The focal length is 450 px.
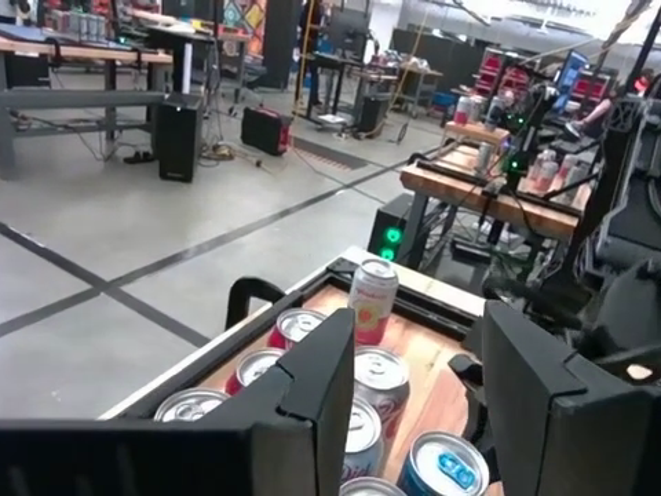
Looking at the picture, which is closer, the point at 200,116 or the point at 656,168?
the point at 656,168

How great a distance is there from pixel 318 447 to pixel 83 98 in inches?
153.78

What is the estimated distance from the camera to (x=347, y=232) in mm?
3336

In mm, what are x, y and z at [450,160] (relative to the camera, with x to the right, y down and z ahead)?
(568, -411, 2065)

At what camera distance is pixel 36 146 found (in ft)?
12.170

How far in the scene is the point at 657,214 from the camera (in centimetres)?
38.2

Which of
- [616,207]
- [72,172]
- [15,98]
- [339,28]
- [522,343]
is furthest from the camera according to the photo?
[339,28]

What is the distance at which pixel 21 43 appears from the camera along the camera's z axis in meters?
2.834

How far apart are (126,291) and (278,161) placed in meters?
2.671

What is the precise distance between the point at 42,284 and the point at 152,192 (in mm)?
1374

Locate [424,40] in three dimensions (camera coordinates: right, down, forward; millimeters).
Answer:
(1165, -2552, 5418)

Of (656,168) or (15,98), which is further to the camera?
(15,98)

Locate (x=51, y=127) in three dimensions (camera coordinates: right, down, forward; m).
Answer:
(-2.022, -0.877, 3.367)

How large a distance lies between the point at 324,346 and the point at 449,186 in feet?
5.665

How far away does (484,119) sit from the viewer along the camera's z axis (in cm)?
210.7

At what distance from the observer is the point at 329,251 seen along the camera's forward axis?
299.1 centimetres

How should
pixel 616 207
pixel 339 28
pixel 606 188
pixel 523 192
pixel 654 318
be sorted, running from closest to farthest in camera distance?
1. pixel 654 318
2. pixel 616 207
3. pixel 606 188
4. pixel 523 192
5. pixel 339 28

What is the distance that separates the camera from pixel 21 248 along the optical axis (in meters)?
2.364

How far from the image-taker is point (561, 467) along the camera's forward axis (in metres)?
0.063

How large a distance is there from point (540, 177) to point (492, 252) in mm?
885

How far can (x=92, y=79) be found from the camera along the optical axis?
396.7cm

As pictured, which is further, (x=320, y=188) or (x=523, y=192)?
(x=320, y=188)

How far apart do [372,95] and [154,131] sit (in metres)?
2.999
